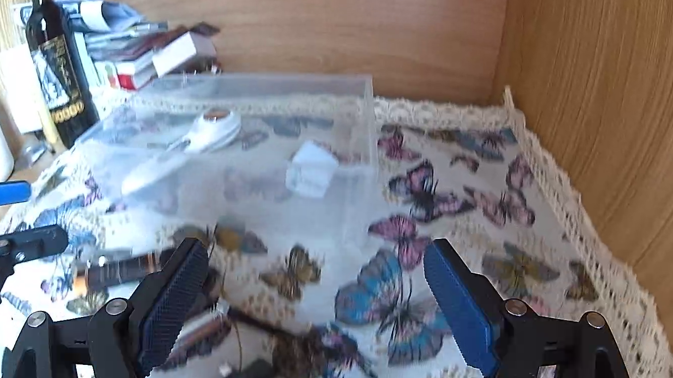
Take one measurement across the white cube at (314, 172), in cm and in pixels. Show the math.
Physical span ≈ 2.8 cm
Edge pixels: (290, 160), (331, 181)
Span in the image = √((331 − 290)² + (181 − 160)²) = 46 px
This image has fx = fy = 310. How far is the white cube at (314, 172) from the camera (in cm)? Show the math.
Depth = focal length × physical span ÷ span in the image = 310 × 2.8 ÷ 46 = 18.9 cm
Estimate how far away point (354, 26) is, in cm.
40.4
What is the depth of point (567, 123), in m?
0.22
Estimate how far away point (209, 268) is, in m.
0.21
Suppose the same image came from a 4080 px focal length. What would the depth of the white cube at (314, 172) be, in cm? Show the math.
Depth = focal length × physical span ÷ span in the image = 4080 × 2.8 ÷ 46 = 248.3 cm
